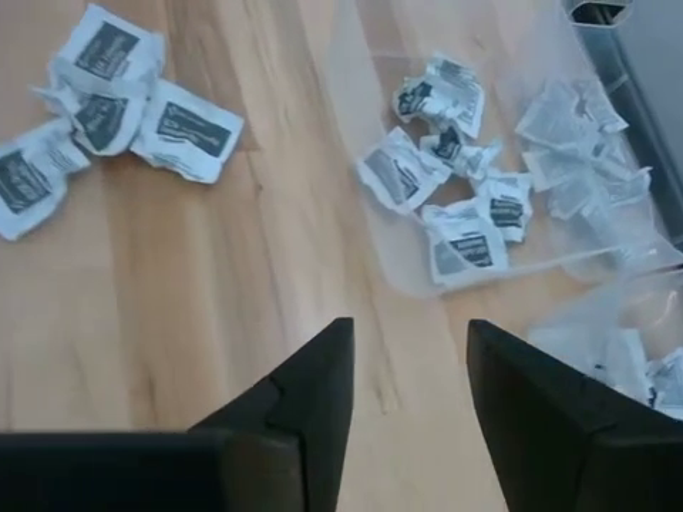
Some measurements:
(1) For the spot at pixel (581, 359) and the spot at pixel (367, 445), how much farther from the camera is the first (inches)?
Solution: 1.8 inches.
(2) Is the spot at pixel (416, 295) nearer the camera than the spot at pixel (576, 458), or is it the reverse?
Solution: The spot at pixel (576, 458).
(3) the depth at the spot at pixel (299, 363) (inches)?
Solution: 3.2 inches.
(4) Please tell me the depth of the spot at pixel (91, 407) as seen from the camera. [inches]
Solution: 8.1 inches.
(5) Find the real distance, not the image one, between the spot at pixel (579, 367) and the spot at pixel (299, 363). [inches]
Solution: 10.1 inches.
(6) Please tell me the depth of the spot at pixel (579, 367) as seen from the camera. [inches]
Solution: 10.9 inches.
(7) How far are the spot at pixel (367, 445) and the spot at pixel (576, 458) from each other (inches)?
Solution: 7.5 inches.
